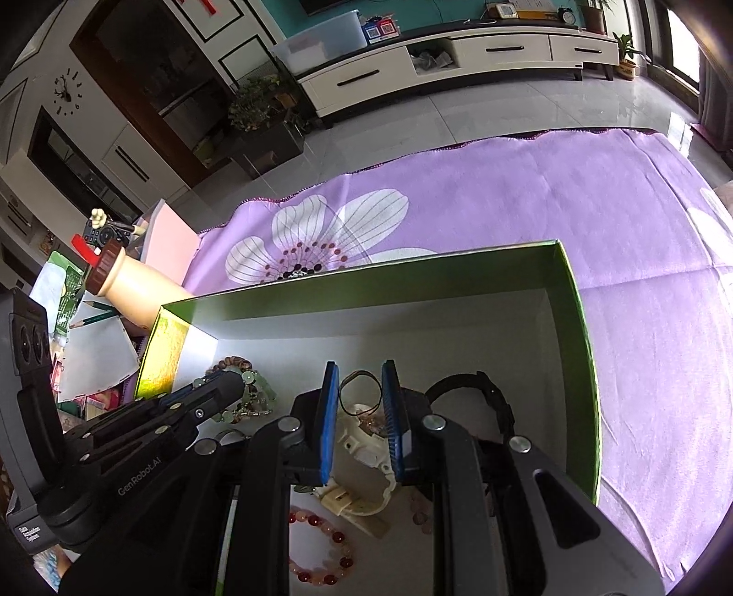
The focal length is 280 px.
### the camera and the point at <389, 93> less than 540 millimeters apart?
nope

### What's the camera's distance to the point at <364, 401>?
Depth: 167 millimeters.

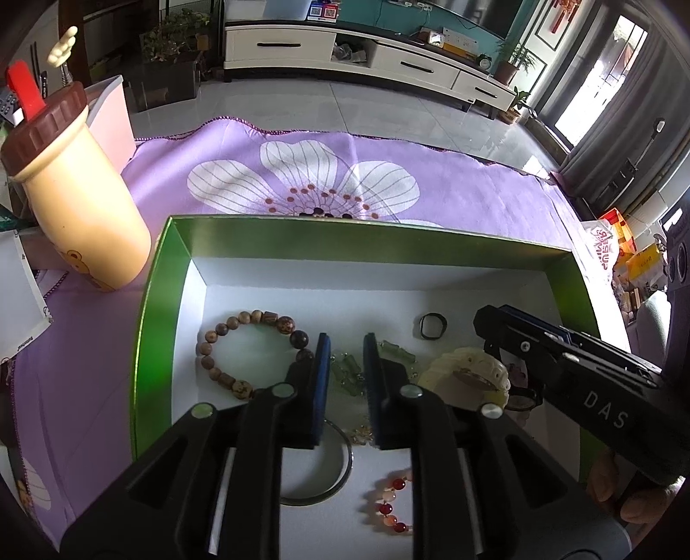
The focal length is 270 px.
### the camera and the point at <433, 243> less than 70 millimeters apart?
nope

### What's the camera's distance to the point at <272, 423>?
Depth: 61 millimeters.

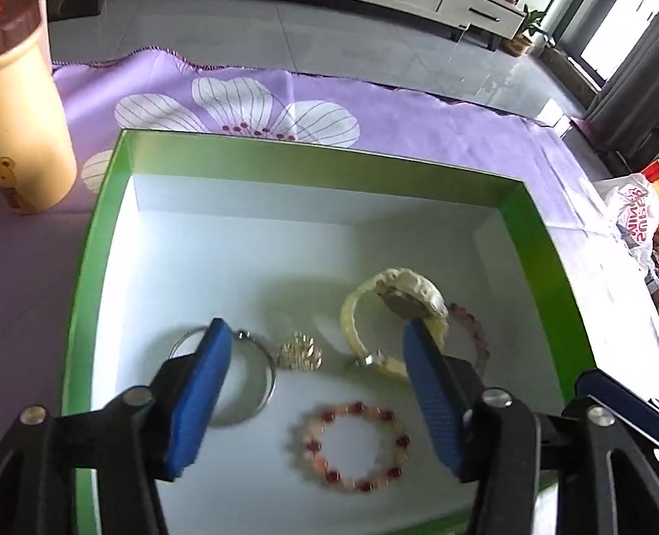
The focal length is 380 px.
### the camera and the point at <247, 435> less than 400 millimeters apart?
yep

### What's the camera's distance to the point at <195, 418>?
Depth: 82 millimeters.

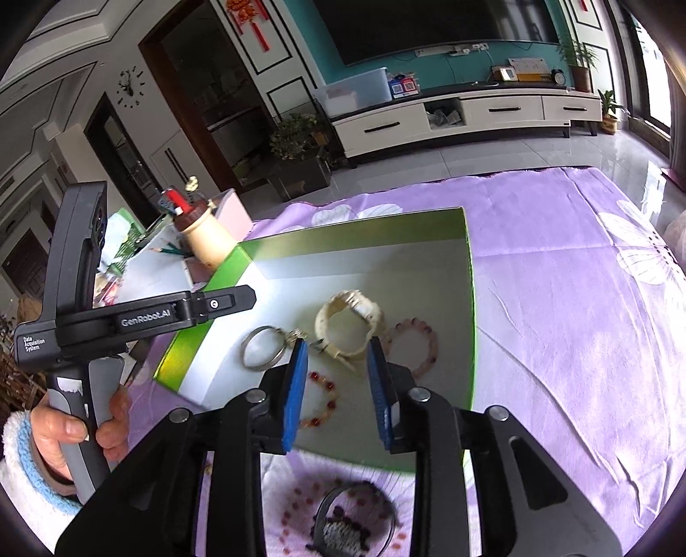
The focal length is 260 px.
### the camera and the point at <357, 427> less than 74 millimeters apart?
nope

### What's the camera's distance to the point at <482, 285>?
Depth: 232 millimeters.

